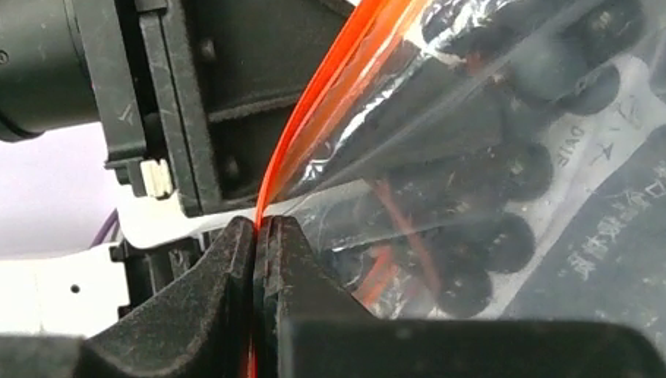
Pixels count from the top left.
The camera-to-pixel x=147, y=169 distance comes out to 151 millimeters.
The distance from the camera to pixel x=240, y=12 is 156 millimeters.
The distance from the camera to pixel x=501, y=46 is 167 millimeters.
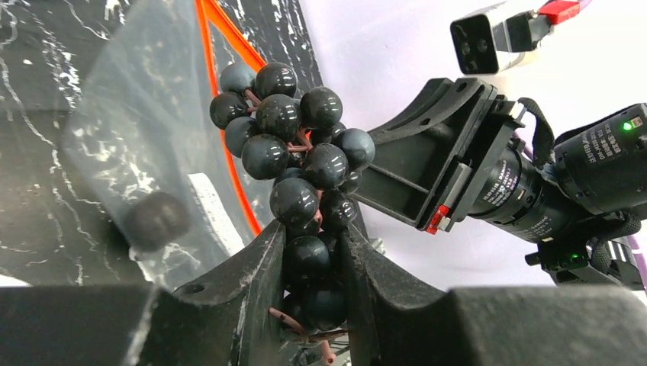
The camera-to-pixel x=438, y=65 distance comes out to 685 millimeters.
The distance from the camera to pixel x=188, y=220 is 415 millimeters.
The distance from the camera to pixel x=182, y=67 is 449 millimeters.
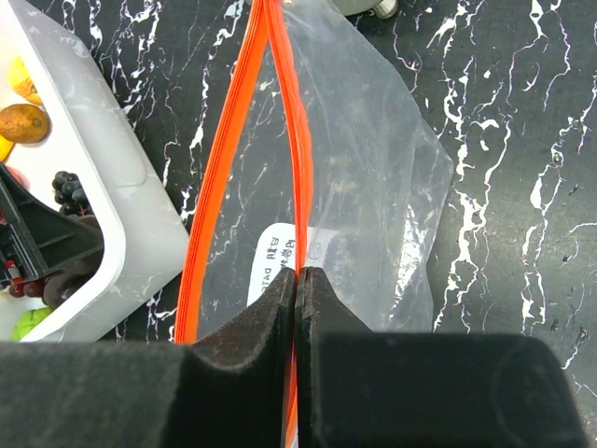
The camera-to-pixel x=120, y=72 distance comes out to 545 millimeters.
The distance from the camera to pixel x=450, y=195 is 372 millimeters.
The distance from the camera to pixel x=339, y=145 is 414 millimeters.
